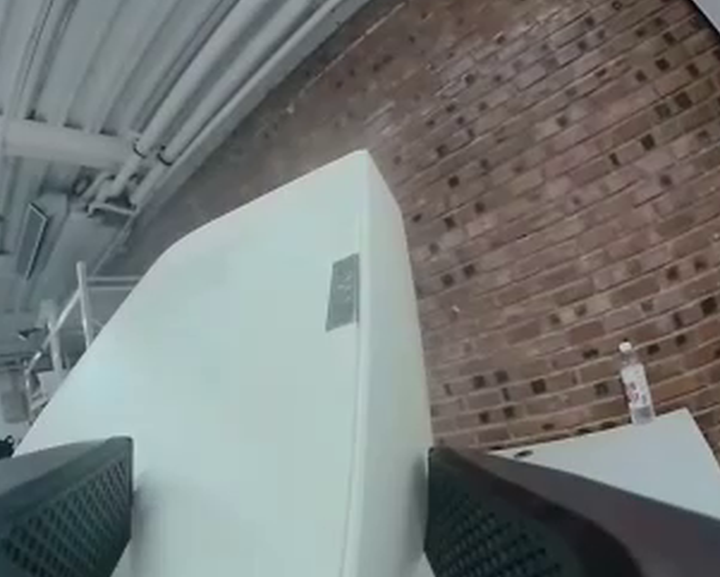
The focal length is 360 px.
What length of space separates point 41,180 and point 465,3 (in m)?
2.859

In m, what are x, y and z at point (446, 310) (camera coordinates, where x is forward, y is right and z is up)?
(1.261, 0.295, -0.073)

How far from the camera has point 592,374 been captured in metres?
1.015

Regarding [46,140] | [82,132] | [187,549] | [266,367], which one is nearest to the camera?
[187,549]

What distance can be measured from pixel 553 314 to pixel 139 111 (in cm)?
241.6

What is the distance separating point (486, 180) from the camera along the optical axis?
117.2 cm

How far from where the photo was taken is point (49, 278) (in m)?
2.706

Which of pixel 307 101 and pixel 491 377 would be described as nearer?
pixel 491 377

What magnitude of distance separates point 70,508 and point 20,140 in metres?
2.397

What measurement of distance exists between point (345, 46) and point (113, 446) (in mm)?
1767

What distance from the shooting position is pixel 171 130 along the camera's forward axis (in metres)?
1.675

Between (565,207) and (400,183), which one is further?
(400,183)

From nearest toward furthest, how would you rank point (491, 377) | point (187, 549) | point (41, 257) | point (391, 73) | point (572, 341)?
1. point (187, 549)
2. point (572, 341)
3. point (491, 377)
4. point (391, 73)
5. point (41, 257)

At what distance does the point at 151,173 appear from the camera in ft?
6.172

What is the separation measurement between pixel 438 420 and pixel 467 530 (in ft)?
4.248

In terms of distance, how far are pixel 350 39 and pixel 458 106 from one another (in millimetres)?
635

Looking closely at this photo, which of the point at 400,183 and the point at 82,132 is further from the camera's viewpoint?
the point at 82,132

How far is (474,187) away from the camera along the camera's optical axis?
1193 mm

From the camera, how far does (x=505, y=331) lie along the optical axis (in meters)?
1.153

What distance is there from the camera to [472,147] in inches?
46.89

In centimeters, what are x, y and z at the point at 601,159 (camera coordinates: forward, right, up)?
(98.3, 72.4, 36.5)

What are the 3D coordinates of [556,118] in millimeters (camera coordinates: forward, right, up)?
(1041, 625, 511)

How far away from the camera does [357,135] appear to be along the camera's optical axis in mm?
1432
